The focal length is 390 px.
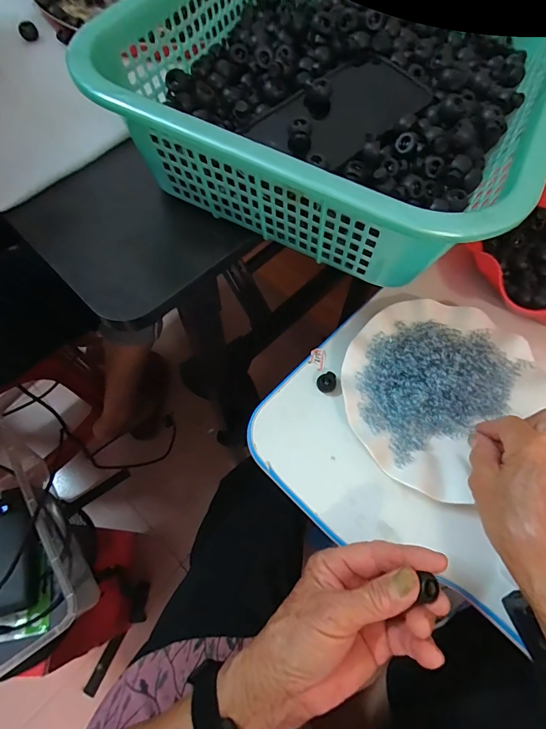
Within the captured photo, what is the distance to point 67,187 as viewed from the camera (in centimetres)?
33.0

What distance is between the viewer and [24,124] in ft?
1.277

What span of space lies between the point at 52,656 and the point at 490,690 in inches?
21.70

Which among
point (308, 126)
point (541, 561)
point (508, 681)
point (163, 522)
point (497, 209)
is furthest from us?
point (163, 522)

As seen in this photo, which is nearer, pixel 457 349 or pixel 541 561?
pixel 541 561

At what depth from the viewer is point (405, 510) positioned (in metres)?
0.322

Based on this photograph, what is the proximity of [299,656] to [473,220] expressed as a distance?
0.890 feet

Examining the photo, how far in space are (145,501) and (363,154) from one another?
89.6cm

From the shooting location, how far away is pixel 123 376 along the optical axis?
81.0 centimetres

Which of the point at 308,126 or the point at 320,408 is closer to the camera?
the point at 308,126

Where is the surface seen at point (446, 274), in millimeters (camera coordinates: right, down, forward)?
(184, -95, 413)

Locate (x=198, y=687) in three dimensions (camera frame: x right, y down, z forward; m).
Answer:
(-0.052, 0.225, 0.272)

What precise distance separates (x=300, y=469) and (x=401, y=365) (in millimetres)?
130

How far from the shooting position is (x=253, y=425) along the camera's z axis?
353 millimetres

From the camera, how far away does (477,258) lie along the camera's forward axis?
403mm

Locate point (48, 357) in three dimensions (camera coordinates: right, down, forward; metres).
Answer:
(-0.405, -0.013, 0.704)

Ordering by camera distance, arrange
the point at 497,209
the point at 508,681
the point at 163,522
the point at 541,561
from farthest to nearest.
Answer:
1. the point at 163,522
2. the point at 508,681
3. the point at 541,561
4. the point at 497,209

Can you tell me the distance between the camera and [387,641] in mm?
266

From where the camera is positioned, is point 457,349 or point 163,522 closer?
point 457,349

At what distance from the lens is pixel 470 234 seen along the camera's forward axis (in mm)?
195

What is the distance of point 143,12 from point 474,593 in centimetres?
49.5

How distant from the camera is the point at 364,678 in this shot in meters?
0.260

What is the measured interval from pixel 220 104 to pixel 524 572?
1.322 ft
